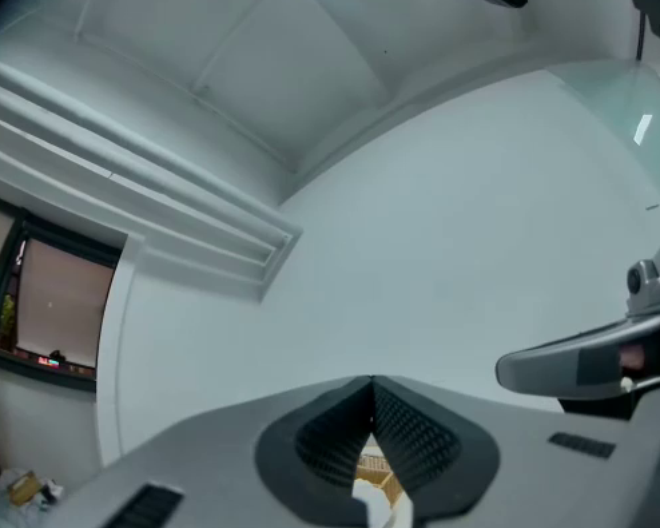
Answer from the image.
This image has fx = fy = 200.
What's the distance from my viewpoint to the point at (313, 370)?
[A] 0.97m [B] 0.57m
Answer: [A] 0.97m
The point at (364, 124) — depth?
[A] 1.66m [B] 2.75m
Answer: [A] 1.66m
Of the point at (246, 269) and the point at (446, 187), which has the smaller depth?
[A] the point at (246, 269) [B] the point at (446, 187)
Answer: [B] the point at (446, 187)
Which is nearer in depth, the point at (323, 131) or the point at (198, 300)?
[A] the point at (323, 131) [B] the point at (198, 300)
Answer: [B] the point at (198, 300)
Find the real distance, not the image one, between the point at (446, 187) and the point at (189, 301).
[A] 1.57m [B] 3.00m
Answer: [A] 1.57m
